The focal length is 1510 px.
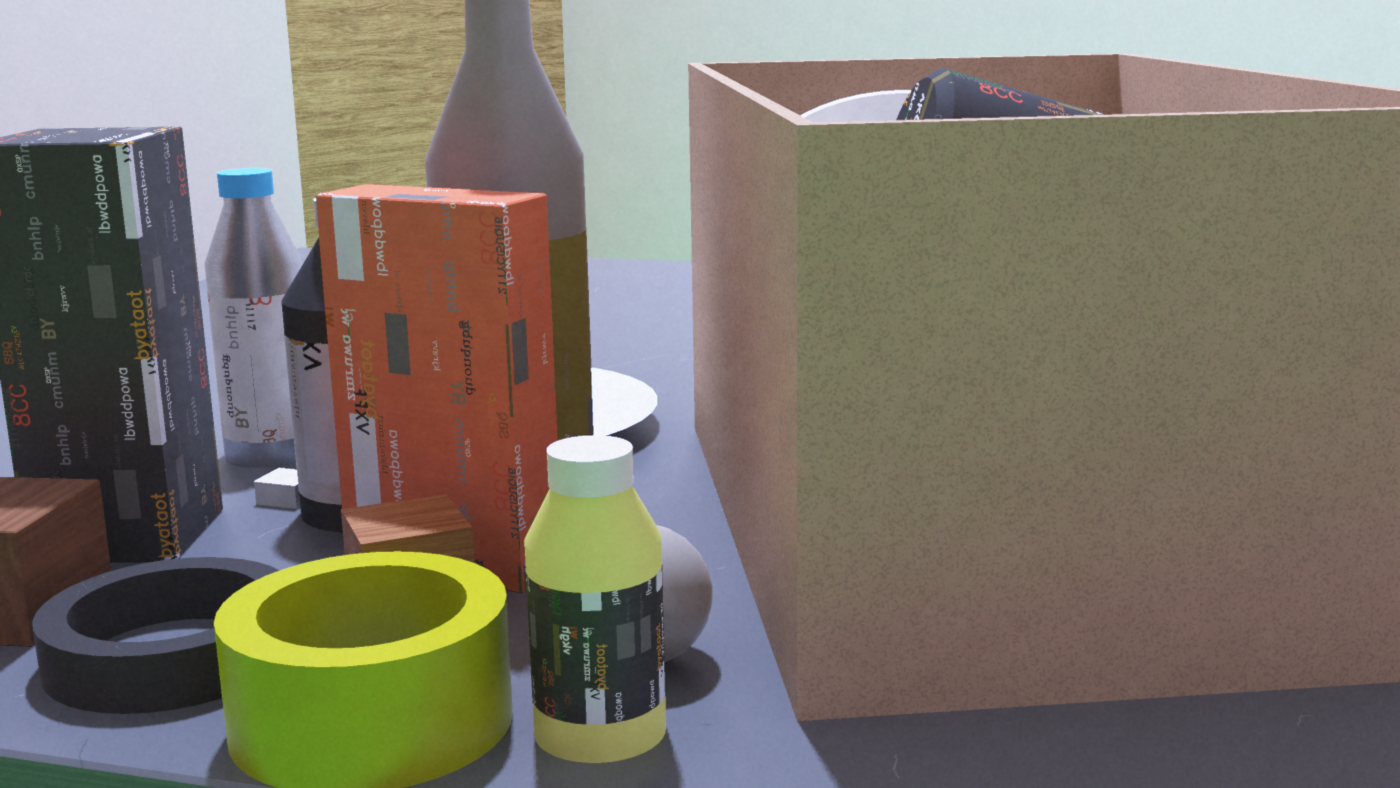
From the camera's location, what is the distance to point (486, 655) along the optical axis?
1.764 feet

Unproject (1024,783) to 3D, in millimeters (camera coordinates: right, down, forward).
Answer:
(111, 134, 518)

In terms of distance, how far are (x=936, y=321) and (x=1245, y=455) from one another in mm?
129

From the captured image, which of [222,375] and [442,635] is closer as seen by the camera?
[442,635]

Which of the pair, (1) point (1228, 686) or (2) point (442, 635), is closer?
(2) point (442, 635)

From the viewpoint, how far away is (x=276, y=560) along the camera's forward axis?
0.729 meters

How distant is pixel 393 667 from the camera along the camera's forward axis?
0.510m

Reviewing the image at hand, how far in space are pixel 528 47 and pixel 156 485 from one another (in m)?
0.272

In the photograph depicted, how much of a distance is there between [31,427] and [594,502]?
0.338 meters

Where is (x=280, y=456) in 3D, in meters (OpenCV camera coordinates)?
(-0.242, 0.036, 0.870)

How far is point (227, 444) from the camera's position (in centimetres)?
87.4

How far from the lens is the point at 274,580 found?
1.899ft

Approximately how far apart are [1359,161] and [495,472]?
37.2 cm

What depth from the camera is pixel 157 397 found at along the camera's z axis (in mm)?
708

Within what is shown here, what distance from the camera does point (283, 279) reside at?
33.44 inches

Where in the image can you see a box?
(443, 354)

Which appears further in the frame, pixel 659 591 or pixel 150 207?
pixel 150 207

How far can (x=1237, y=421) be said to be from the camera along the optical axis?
0.550 m
